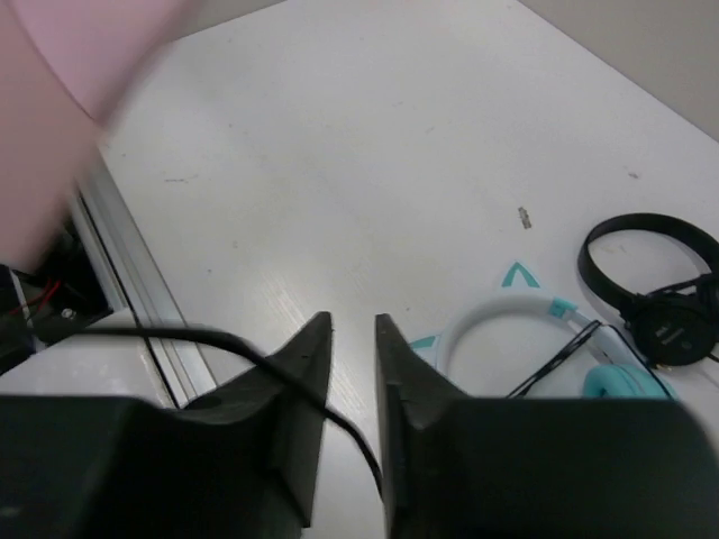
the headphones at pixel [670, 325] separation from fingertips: 38.8 cm
